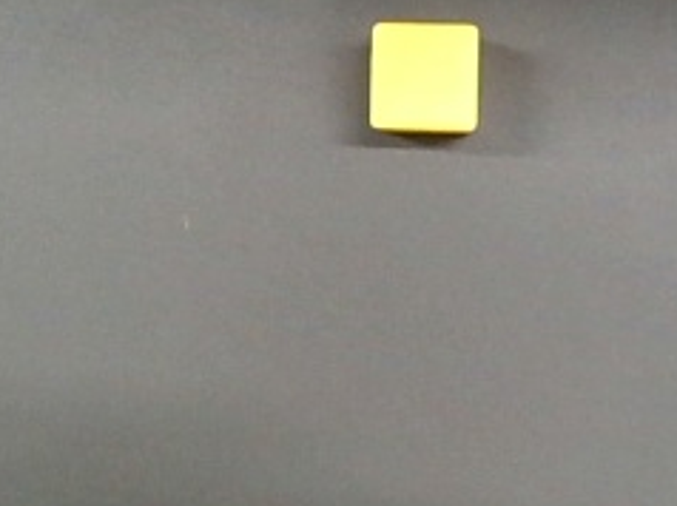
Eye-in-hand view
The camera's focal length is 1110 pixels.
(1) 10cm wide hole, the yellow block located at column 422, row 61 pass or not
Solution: Yes.
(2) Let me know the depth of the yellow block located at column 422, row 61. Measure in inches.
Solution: 20.5in.
